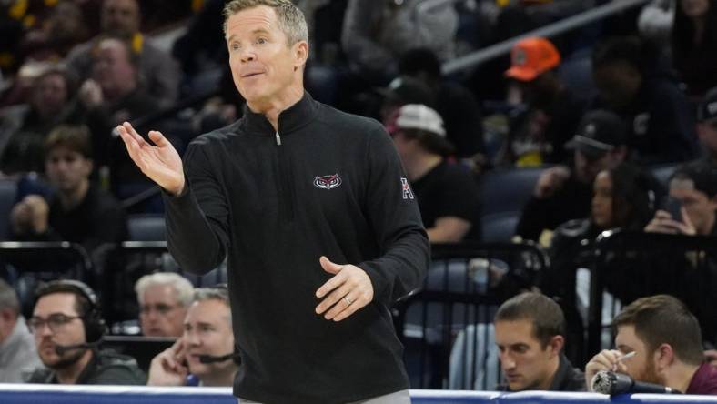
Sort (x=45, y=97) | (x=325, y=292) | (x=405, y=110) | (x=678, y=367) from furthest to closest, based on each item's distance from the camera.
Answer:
1. (x=45, y=97)
2. (x=405, y=110)
3. (x=678, y=367)
4. (x=325, y=292)

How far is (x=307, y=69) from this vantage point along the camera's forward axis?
18.3 metres

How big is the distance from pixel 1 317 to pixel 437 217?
7.66ft

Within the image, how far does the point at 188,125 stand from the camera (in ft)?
68.0

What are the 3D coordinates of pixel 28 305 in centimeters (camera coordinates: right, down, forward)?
(-173, 54, 1481)

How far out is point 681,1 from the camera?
17094mm

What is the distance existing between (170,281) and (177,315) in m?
0.20

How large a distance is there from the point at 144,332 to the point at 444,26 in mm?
7544

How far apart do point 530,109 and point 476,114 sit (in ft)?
2.27

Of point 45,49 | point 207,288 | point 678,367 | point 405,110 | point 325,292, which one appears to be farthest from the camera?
point 45,49

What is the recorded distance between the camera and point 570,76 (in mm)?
19859

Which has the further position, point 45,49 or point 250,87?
point 45,49

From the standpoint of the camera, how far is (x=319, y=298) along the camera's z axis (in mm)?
6621

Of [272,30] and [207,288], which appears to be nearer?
[272,30]

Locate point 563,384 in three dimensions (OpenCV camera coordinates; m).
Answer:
(0.77, 0.68, 10.52)

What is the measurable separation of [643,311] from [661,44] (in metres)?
9.00

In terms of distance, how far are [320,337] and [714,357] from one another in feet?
14.1

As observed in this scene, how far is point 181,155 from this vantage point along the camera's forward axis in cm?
1909

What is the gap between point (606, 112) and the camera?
15469mm

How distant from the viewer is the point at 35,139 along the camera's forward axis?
66.1 feet

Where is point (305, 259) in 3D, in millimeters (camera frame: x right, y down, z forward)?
(-125, 136, 6645)

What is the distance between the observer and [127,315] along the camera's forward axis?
14.6 meters

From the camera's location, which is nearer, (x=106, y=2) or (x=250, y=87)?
(x=250, y=87)
